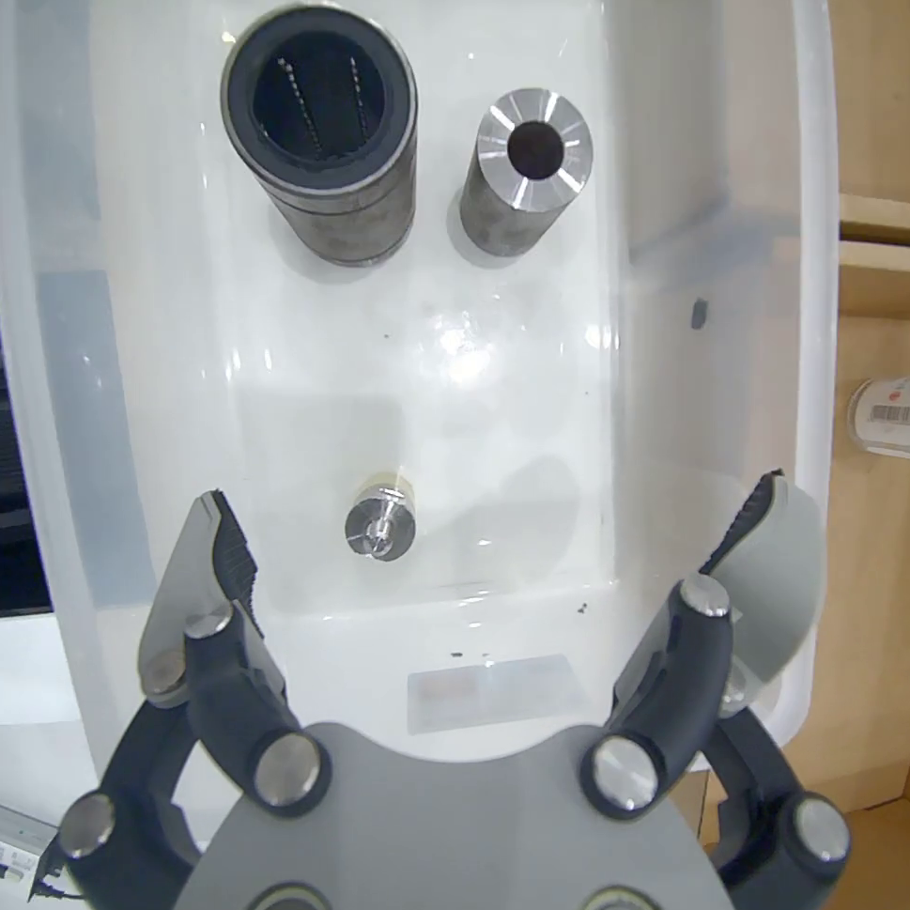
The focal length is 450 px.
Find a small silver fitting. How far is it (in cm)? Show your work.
Pixel: (380, 526)
Edges: (346, 523), (414, 523)
Apparent span = 414 − 346 = 68 px
Actual span ≈ 2.3 cm
Distance from the camera = focal length × actual span ÷ apparent span = 450 × 2.3 ÷ 68 = 15.2 cm
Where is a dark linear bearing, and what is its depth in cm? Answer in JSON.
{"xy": [318, 127], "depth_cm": 15.3}
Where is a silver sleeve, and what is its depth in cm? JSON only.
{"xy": [530, 173], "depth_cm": 15.2}
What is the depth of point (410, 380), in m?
0.197
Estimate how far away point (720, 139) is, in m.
0.131
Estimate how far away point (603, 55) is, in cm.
18.2
